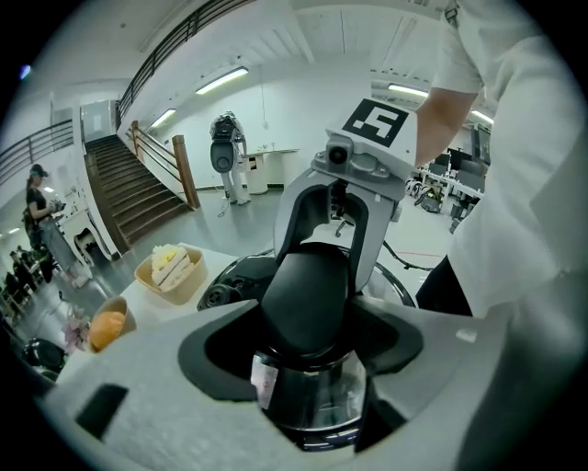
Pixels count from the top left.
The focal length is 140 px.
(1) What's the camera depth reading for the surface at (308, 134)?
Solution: 222 centimetres
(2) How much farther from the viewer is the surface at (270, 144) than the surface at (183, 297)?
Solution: 228 centimetres
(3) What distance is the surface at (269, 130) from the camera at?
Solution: 232 centimetres
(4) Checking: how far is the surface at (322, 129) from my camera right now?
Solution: 211 centimetres
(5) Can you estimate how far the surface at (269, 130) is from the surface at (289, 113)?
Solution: 50 centimetres
